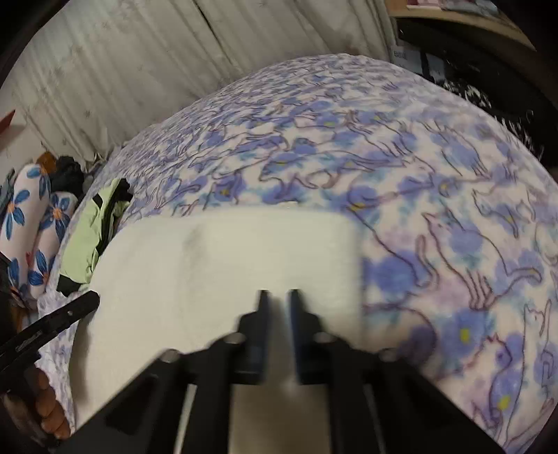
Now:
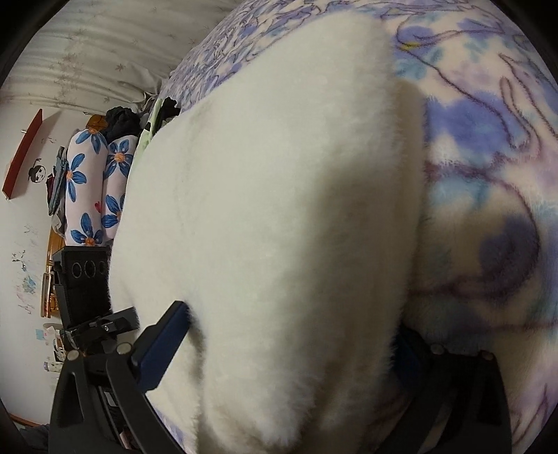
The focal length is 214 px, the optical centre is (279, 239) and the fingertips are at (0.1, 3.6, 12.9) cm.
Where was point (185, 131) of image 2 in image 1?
[182, 255]
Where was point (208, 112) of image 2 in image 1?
[200, 239]
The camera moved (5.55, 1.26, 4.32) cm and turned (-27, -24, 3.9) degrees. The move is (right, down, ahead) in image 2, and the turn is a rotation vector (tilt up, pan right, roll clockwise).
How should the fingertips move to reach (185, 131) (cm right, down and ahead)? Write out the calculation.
In image 1: (182, 255)
Lens distortion: too large to triangulate
Depth ≈ 12.9 cm
Right of the camera ≈ -6.8 cm
Down from the camera ≈ -7.8 cm
Offset = (right, down, depth) - fingertips = (-6.8, -7.8, 12.9) - (0.1, 3.6, 12.9) = (-6.9, -11.4, 0.0) cm
Between the fingers? no
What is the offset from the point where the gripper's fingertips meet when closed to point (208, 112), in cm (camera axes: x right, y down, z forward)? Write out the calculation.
In image 1: (200, 239)
Lens distortion: too large to triangulate
Depth ≈ 12.4 cm
Right of the camera ≈ -5.0 cm
Down from the camera ≈ -8.9 cm
Offset = (right, down, depth) - fingertips = (-5.0, -8.9, 12.4) - (0.1, 3.6, 12.9) = (-5.1, -12.5, -0.5) cm
Between the fingers? no
